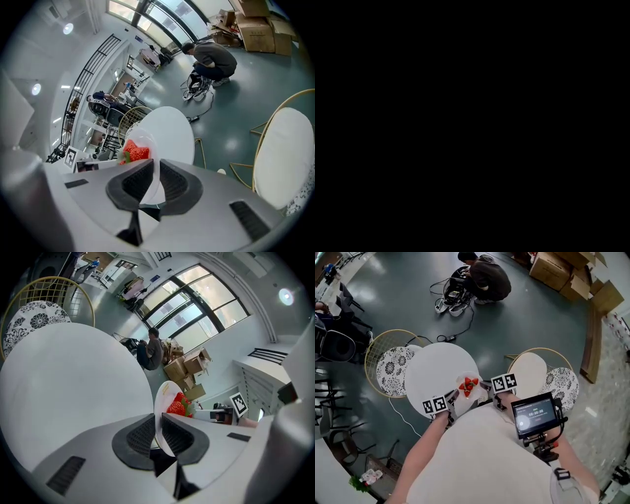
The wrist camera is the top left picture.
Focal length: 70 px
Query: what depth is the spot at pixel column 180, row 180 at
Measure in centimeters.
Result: 6.3
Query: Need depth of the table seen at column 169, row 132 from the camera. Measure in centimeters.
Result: 30.3
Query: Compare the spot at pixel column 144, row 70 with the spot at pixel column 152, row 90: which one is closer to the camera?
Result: spot at pixel column 152, row 90
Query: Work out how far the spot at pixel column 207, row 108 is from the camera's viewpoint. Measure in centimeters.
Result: 85.4
